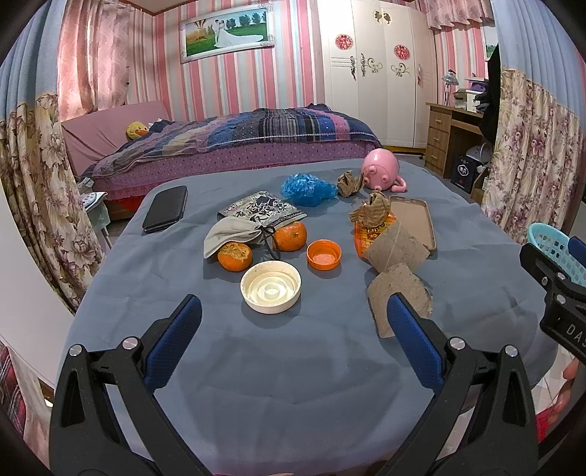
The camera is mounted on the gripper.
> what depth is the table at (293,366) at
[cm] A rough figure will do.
Estimated at 16 centimeters.
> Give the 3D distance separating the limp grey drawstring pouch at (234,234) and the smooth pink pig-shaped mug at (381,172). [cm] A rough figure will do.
The distance is about 30 centimeters.
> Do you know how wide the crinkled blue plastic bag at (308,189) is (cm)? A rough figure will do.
Just about 6 centimeters.
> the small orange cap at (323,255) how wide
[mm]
The small orange cap at (323,255): about 41 millimeters.
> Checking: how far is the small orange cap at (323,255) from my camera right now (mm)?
About 271 millimeters.
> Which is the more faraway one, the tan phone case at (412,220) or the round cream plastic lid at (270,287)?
The tan phone case is more distant.
